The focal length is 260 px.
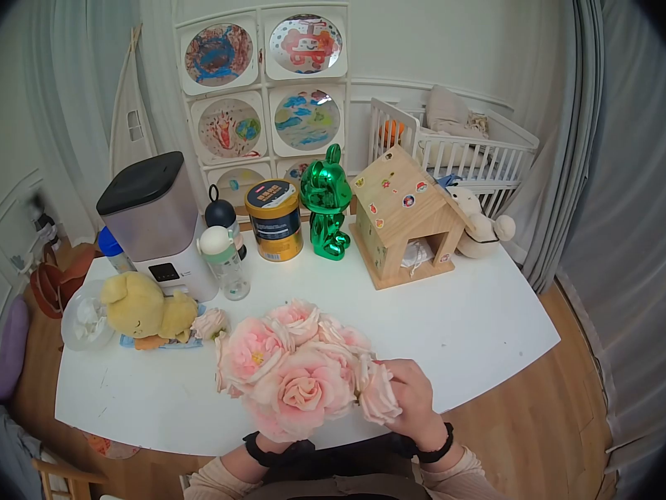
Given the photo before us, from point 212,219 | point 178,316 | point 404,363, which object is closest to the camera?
point 404,363

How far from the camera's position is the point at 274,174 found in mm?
1646

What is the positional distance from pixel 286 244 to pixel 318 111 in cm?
116.6

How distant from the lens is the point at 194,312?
490 mm

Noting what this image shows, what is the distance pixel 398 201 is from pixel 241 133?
1.28 m

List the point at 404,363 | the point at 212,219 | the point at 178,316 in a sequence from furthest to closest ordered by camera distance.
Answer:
the point at 212,219 → the point at 178,316 → the point at 404,363

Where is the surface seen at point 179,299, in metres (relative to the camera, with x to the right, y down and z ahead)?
(-0.317, 0.105, 0.457)

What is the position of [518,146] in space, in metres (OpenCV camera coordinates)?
(1.218, -0.665, 1.251)

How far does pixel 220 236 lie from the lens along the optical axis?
458 millimetres

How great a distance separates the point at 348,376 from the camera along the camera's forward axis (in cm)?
24.5

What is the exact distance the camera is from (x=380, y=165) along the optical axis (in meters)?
0.59

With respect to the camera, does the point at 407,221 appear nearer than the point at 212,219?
Yes

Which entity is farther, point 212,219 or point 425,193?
point 212,219

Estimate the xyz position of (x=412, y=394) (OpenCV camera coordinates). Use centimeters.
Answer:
(8.2, 14.8, 22.5)

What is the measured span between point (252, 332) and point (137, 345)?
0.41m

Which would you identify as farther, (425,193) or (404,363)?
(425,193)

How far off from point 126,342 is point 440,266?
2.693 feet

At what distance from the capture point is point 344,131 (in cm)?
151.1

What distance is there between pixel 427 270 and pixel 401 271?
0.08m

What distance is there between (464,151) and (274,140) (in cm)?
113.7

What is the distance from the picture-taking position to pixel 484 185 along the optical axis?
1.43m

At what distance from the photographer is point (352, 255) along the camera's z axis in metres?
0.67

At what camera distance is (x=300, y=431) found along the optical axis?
181 millimetres
